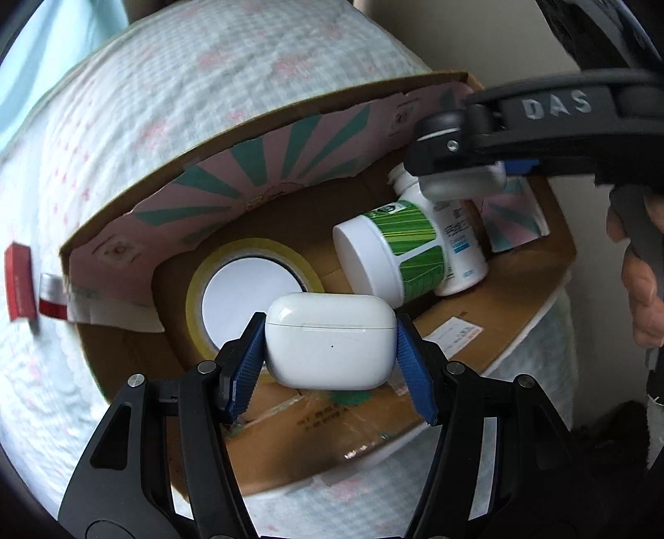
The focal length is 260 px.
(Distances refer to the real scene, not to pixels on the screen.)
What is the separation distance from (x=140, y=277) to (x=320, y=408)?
0.544 ft

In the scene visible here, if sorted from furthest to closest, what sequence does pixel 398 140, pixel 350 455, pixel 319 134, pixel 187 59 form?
1. pixel 187 59
2. pixel 398 140
3. pixel 319 134
4. pixel 350 455

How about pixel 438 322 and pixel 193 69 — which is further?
pixel 193 69

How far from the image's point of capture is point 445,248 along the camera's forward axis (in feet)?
0.487

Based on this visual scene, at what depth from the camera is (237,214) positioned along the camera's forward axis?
7.30 inches

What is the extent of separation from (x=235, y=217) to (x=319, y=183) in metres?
0.073

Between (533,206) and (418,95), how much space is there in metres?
0.117

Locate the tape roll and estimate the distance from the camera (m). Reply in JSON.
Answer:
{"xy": [248, 290], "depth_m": 0.154}

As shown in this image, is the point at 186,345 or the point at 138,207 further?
the point at 186,345

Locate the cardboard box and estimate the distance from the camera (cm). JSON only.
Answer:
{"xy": [518, 290], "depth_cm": 14.2}

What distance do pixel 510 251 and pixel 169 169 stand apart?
0.257 metres

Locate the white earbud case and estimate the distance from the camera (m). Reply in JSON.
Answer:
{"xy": [329, 339], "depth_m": 0.095}

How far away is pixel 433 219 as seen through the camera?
16.5 centimetres

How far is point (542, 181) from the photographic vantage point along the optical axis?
132mm

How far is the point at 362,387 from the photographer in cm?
9.7

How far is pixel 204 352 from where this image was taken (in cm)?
14.3

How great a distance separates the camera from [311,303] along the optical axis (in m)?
0.101

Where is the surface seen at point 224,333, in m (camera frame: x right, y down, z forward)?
(-0.068, 0.049, 0.147)

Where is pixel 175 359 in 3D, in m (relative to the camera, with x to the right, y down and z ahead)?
(-0.123, 0.082, 0.163)

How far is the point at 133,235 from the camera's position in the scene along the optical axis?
0.124 meters
